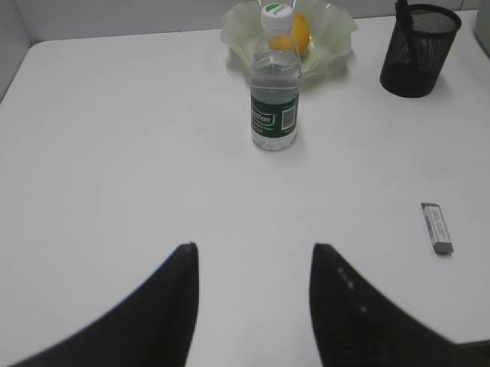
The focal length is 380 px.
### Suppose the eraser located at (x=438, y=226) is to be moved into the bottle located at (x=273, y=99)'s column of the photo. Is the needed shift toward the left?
yes

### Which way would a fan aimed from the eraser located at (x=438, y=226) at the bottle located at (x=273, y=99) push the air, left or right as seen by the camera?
left

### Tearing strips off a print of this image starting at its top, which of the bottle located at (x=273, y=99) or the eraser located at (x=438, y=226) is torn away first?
the bottle

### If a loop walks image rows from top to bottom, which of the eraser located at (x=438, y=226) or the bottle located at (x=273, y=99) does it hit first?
the bottle

